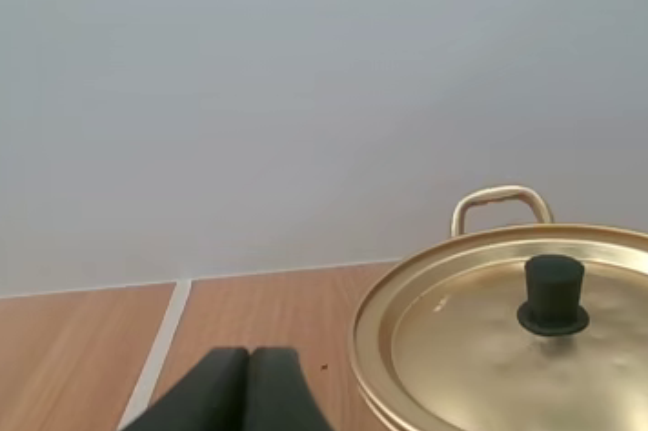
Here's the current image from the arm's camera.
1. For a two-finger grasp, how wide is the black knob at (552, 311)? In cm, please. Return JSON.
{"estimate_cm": 2.0}
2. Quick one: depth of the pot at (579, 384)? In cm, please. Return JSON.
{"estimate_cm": 25.3}
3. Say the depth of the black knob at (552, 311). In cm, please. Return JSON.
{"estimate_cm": 27.6}
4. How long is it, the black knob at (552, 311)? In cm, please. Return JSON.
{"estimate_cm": 3.1}
